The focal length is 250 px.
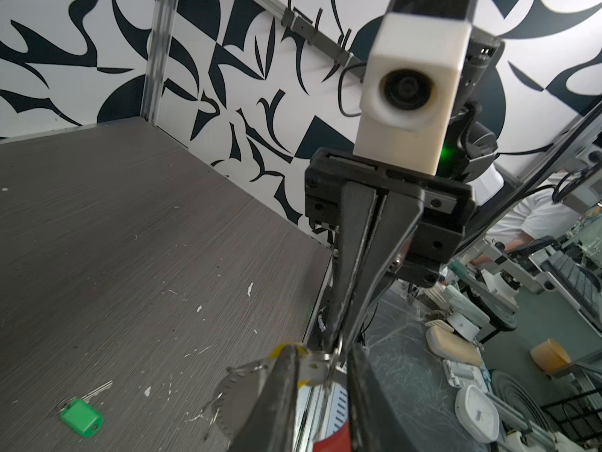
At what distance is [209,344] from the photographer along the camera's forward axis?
18.29 inches

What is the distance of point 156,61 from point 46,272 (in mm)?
614

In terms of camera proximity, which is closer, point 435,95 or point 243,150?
point 435,95

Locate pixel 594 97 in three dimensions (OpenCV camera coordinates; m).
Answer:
(0.649, -0.264, 0.493)

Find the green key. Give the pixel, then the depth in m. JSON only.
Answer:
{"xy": [81, 417], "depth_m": 0.344}

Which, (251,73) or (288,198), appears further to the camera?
(288,198)

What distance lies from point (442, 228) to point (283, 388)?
0.398 feet

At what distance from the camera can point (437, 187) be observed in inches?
5.67

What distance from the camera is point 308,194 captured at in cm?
17.0

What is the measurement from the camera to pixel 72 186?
0.549 metres

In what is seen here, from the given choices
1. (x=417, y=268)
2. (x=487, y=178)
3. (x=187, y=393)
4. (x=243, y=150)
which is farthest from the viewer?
(x=243, y=150)

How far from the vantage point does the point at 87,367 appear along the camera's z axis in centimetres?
37.9

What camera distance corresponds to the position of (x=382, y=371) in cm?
58.7

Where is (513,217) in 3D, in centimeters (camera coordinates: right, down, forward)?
(58.4, -2.3, 64.6)

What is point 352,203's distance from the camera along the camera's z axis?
13.5cm

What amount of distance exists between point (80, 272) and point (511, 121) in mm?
931

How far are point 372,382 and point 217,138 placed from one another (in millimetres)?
869

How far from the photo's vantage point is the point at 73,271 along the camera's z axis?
44.8 cm
